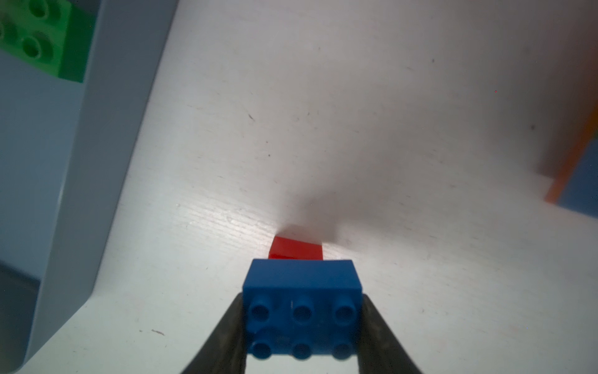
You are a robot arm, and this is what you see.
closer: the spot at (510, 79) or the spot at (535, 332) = the spot at (510, 79)
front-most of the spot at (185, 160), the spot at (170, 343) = the spot at (185, 160)
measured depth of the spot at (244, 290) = 0.079 m
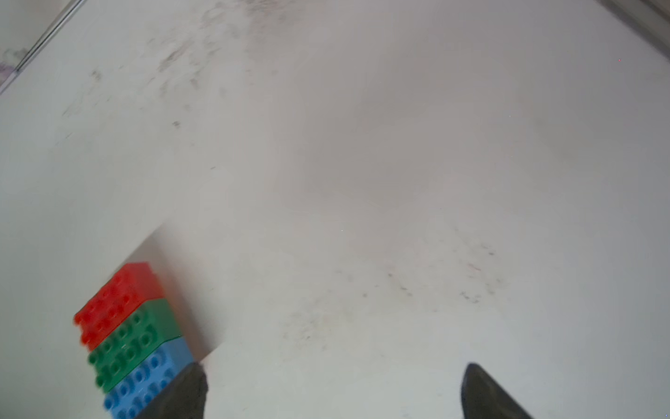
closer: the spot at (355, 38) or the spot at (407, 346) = the spot at (407, 346)
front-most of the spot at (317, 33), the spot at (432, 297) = the spot at (432, 297)
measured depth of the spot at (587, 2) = 0.213 m
